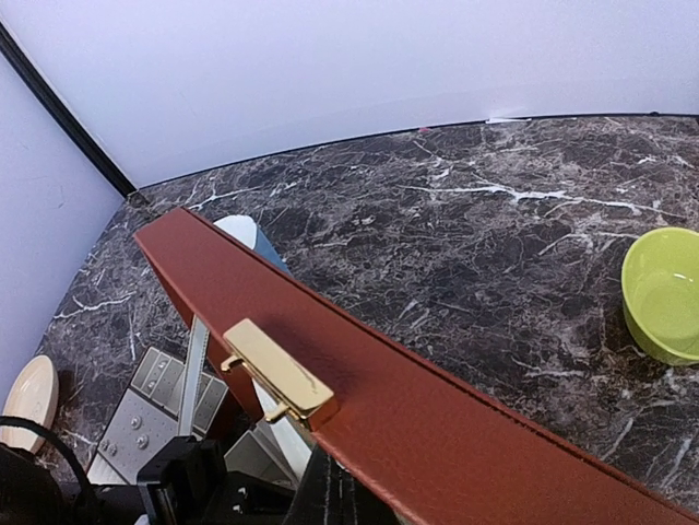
Tell me how much more distant the spot at pixel [135, 254] is than the spot at pixel [399, 433]. [inches] -> roughly 20.7 in
What's the distance to the gold clasp at [272, 372] from the camera position in inches? -> roughly 3.3 in
Find how much deeper the spot at pixel [553, 167] is than the spot at pixel [395, 481] in this image. [inches] -> roughly 11.8 in
Check: the spot at pixel [648, 166] nearer than 21 in to camera? (Y/N) -> Y
In this picture, how far from the camera is the spot at pixel [475, 56] in inches? -> roughly 16.2 in
Can you tell how far the spot at pixel [496, 111] is from the camera in inches? -> roughly 18.4 in
The spot at pixel [553, 167] and the gold clasp at [272, 372]: distance in inches? -> roughly 15.9 in
